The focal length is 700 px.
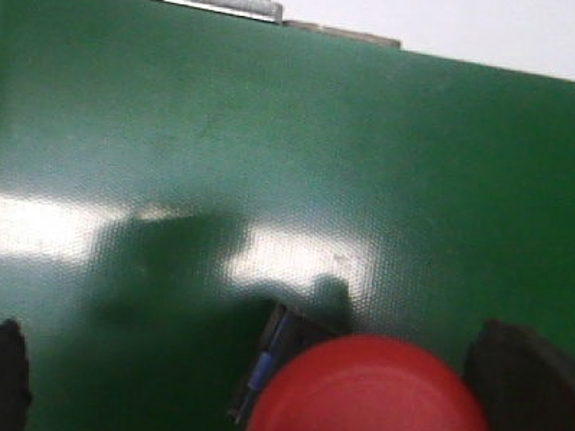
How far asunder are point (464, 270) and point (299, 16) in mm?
118

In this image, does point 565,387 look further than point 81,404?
No

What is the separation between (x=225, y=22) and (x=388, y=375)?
0.364 ft

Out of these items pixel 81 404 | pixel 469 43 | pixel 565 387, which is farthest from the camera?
pixel 469 43

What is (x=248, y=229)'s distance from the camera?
7.18 inches

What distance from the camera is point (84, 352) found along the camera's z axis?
6.90 inches

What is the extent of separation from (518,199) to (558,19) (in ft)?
0.366

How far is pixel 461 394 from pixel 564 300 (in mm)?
97

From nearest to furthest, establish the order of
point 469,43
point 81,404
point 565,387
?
point 565,387
point 81,404
point 469,43

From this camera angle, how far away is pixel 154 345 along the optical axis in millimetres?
178

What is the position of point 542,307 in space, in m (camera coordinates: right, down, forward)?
(0.067, 0.024, 0.191)

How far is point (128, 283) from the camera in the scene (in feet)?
0.582

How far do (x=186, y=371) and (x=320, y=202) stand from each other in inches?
2.17

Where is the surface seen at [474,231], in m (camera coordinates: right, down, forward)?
(0.049, 0.004, 0.190)

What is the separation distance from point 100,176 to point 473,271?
3.95 inches

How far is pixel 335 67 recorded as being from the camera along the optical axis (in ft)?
0.613

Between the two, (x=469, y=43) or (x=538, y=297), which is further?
(x=469, y=43)

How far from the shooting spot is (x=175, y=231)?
0.180 m

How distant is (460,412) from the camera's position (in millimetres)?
106

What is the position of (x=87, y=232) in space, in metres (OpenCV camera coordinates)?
(-0.051, 0.004, 0.177)

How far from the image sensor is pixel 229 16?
183mm

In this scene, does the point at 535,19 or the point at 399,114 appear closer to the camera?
the point at 399,114

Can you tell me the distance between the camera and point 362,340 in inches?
4.38
